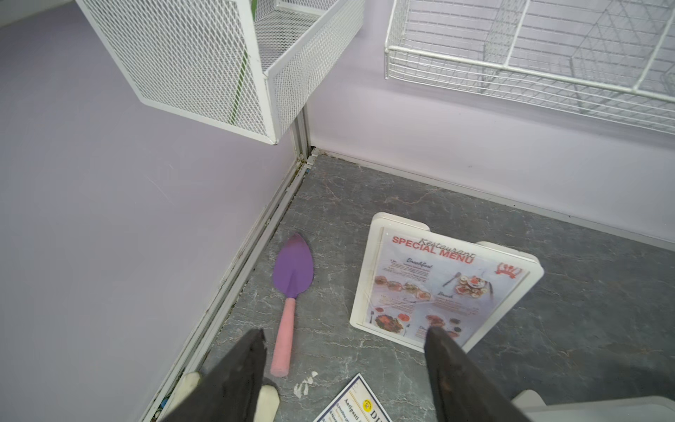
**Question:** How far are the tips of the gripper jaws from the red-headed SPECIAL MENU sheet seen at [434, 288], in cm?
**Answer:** 21.9

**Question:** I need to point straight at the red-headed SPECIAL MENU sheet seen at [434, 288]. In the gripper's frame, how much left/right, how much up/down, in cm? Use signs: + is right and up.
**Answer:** (11.2, -11.8)

